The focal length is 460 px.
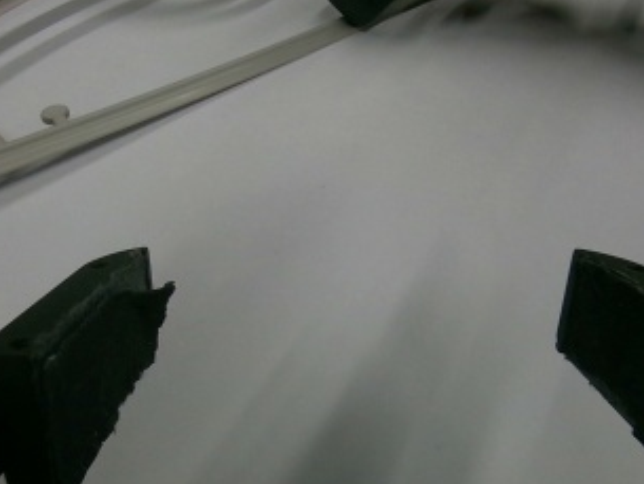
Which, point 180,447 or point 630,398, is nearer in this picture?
point 630,398

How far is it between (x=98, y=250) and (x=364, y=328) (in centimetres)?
9.7

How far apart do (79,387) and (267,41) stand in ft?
0.696

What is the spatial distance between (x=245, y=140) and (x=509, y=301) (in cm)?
12.3

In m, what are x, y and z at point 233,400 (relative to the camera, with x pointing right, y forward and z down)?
(-0.026, 0.136, 0.047)

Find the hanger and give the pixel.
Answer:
(131, 102)

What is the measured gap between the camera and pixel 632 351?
78mm

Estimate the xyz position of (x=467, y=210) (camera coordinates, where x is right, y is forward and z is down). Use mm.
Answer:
(59, 186, -13)

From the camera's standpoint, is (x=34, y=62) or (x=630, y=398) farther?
(x=34, y=62)

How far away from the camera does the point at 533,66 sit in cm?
24.6

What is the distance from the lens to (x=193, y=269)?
6.25 inches

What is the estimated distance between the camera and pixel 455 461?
0.437 ft

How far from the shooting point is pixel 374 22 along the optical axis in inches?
9.98

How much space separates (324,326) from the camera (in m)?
0.152

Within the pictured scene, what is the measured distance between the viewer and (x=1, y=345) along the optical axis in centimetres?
5.9

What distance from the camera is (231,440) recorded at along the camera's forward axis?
130 millimetres

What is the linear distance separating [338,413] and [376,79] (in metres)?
0.162

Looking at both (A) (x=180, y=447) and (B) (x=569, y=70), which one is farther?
(B) (x=569, y=70)
